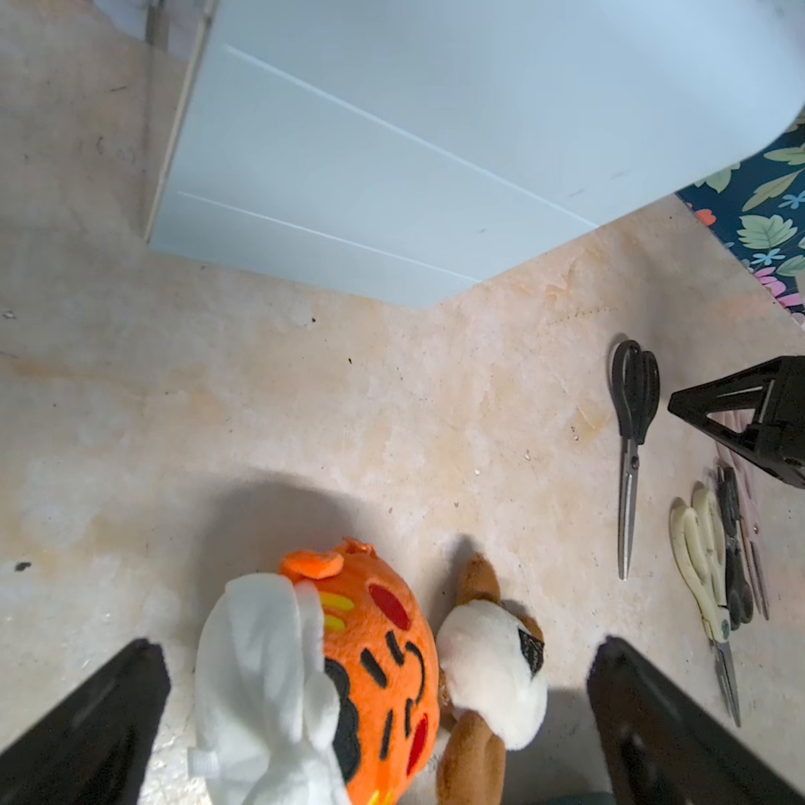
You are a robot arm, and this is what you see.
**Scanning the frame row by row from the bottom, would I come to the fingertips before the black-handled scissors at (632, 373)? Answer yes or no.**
Yes.

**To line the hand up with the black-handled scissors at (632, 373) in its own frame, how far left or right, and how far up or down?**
Right 20.1 centimetres / down 5.6 centimetres.

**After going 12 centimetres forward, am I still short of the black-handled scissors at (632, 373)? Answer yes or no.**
Yes.

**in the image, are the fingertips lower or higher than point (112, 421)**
Lower.

